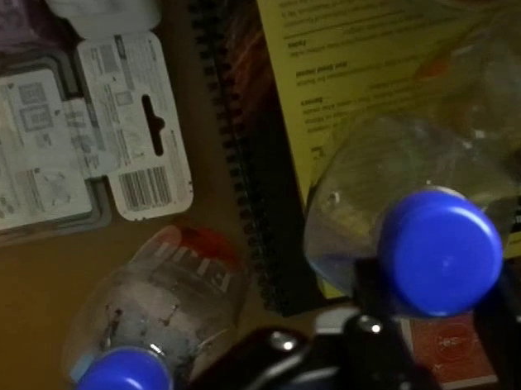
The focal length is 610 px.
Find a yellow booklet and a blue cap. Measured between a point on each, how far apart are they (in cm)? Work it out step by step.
Yellow booklet: at (350, 46), depth ≈ 31.8 cm
Blue cap: at (438, 242), depth ≈ 14.5 cm
Offset in the image plane ≈ 10.4 cm
Depth offset = 31.8 − 14.5 = 17.3 cm
Total distance = √(offset in the image plane² + depth offset²) = √(10.4² + 17.3²) = 20.2 cm
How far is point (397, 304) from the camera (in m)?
0.151
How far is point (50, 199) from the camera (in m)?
0.344
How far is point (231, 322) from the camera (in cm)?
27.3
